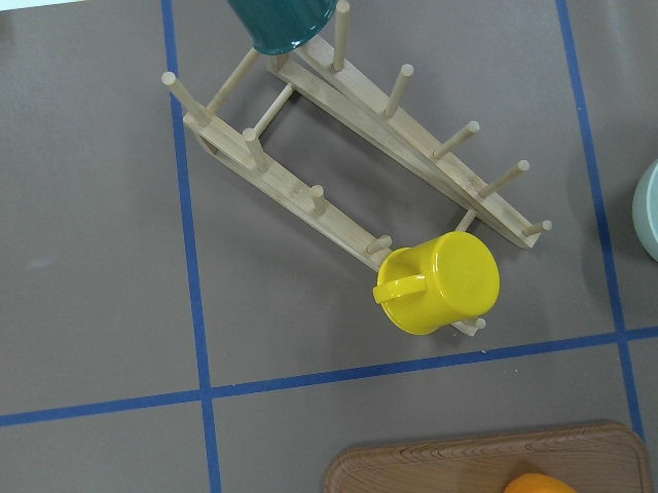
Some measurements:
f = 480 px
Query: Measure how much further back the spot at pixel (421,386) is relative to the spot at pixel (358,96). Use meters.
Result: 0.079 m
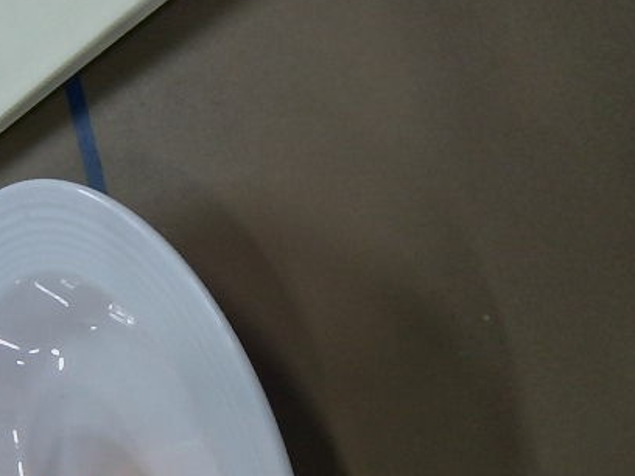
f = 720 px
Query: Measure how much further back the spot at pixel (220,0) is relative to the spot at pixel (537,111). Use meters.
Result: 0.057 m
